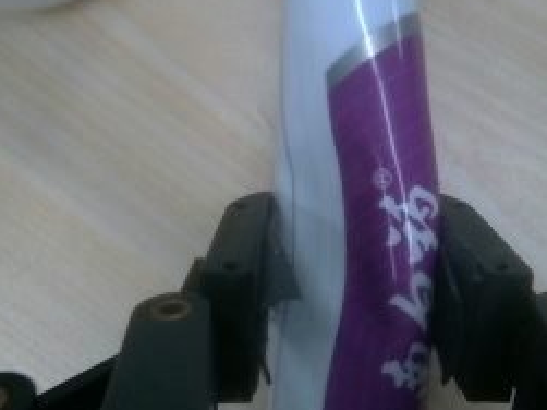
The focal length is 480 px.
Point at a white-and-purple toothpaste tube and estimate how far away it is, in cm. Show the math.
Location: (356, 184)
Edges: (276, 196), (438, 202)
Span in the image = √((438 − 276)² + (202 − 196)²) = 162 px
Physical span ≈ 2.9 cm
Depth = focal length × physical span ÷ span in the image = 480 × 2.9 ÷ 162 = 8.6 cm
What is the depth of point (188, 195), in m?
0.120
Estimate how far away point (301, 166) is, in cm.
8.5
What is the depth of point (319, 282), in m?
0.082
